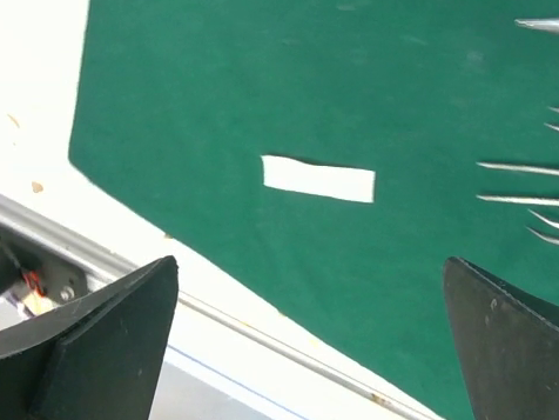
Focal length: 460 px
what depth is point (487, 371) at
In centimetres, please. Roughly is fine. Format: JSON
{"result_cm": 11}
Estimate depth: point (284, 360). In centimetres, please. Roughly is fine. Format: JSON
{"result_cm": 42}
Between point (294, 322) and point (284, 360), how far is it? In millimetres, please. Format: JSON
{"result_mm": 56}
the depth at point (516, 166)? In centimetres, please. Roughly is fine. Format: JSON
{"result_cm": 23}
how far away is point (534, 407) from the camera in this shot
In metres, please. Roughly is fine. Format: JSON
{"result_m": 0.08}
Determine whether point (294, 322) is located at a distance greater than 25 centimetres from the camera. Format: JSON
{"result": true}
